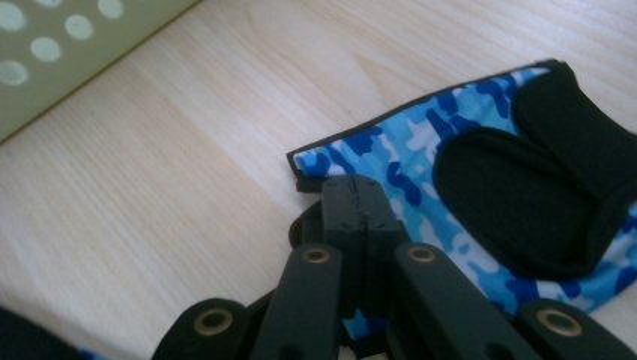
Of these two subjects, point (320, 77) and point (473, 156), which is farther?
point (320, 77)

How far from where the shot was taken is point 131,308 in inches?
4.42

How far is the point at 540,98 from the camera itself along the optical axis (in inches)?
4.18

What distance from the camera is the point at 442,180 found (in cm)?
9.7

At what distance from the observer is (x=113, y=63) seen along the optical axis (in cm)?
15.2

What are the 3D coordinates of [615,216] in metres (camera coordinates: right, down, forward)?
(0.082, 0.010, 0.089)

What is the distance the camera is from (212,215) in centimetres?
12.2

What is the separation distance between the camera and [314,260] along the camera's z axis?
0.068 m

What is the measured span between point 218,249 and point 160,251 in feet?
0.072

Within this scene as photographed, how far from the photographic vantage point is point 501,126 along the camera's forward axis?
10.4cm

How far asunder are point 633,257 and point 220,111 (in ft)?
0.472

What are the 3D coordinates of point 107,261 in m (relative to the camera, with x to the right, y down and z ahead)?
(-0.077, 0.030, 0.119)

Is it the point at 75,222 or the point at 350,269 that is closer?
the point at 350,269

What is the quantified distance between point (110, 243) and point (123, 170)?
3.0cm

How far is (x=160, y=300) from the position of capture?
11.2 centimetres

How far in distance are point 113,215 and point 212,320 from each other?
3.65 inches

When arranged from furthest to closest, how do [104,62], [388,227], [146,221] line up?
[104,62]
[146,221]
[388,227]

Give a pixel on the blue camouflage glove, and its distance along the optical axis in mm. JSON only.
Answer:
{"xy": [483, 180], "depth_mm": 98}
